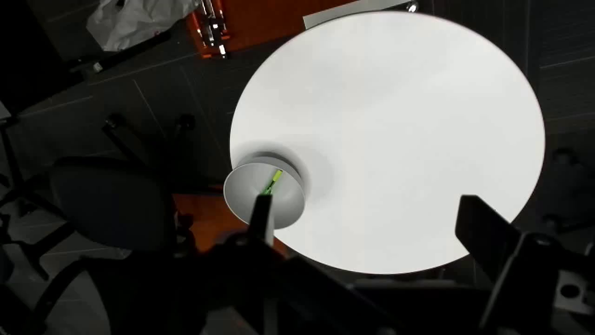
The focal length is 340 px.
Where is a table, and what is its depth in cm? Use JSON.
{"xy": [394, 140], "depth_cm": 64.8}
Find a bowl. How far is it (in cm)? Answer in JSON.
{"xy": [241, 196], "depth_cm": 73.7}
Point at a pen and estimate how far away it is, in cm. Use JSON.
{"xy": [277, 176], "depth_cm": 72.4}
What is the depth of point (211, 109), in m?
1.469
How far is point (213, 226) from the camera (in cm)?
178.8
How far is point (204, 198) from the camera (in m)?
1.699
